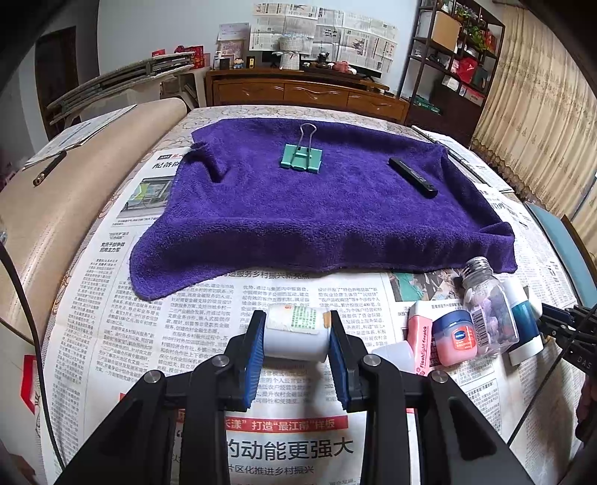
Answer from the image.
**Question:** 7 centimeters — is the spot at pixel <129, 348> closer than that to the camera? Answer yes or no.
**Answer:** no

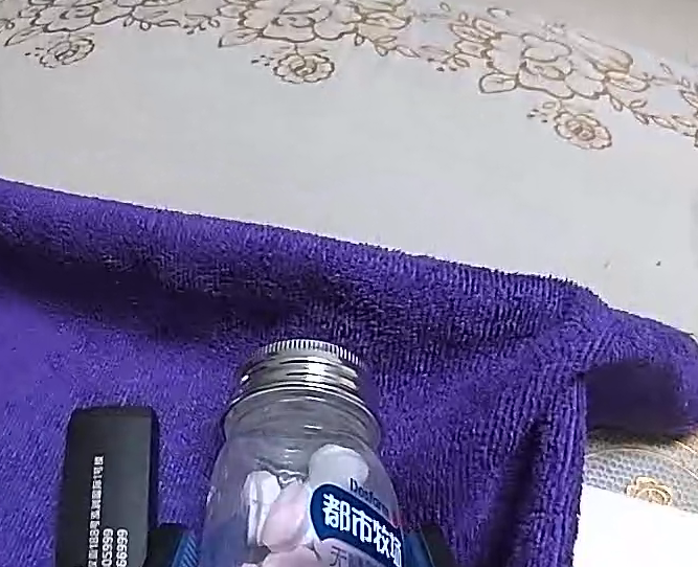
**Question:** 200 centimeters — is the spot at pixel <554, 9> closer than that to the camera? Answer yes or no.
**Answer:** yes

